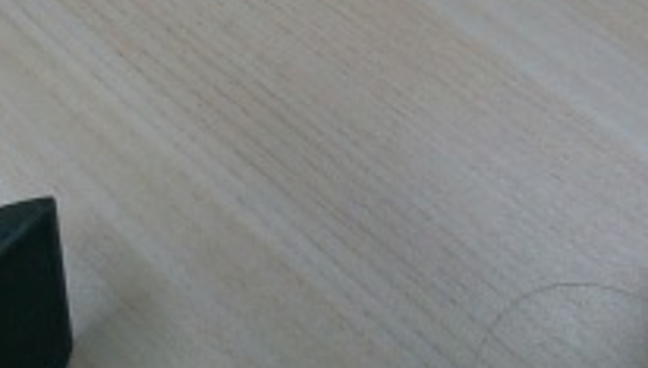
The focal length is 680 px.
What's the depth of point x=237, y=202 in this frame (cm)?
13.4 centimetres

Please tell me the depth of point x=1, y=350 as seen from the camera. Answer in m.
0.078 metres

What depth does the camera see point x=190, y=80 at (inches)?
5.8 inches

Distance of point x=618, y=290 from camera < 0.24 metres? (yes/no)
yes

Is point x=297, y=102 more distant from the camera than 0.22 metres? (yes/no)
no

